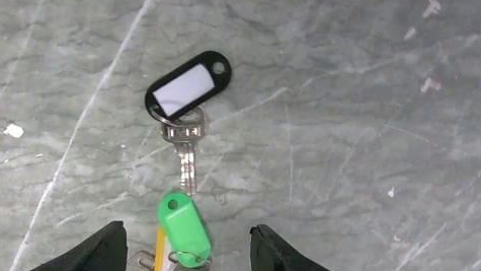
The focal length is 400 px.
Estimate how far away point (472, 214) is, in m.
0.27
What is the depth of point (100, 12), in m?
0.19
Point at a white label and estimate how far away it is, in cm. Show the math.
Position in the image: (194, 82)
Edges: (160, 105), (209, 74)
Apparent size = sqrt((209 - 160)^2 + (105 - 74)^2) = 58 px
True size: about 3.0 cm
Depth = focal length * true size / apparent size = 400 * 3.0 / 58 = 20.7 cm
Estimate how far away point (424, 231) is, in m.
0.27
